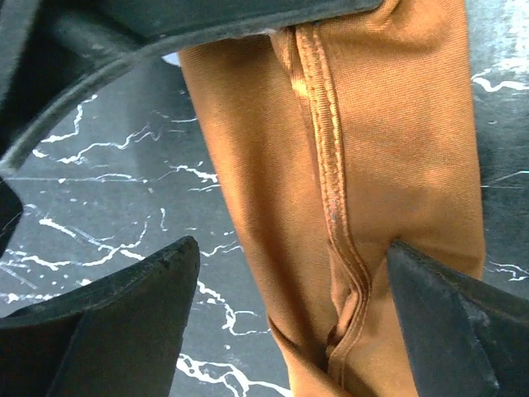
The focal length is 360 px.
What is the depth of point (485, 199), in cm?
13.7
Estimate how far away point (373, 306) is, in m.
0.15
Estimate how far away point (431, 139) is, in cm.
12.7
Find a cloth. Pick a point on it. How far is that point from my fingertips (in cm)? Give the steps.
Where the fingertips would meet: pixel (291, 244), depth ≈ 14.9 cm
Cloth: pixel (331, 99), depth ≈ 12.3 cm
Forward = object depth - fingertip depth = 12.3 - 14.9 = -2.6 cm
Right of the fingertips ≈ 1.4 cm
Down from the fingertips ≈ -5.3 cm
Straight-line distance = √(forward² + right² + down²) = √((-2.6)² + 1.4² + (-5.3)²) = 6.1 cm
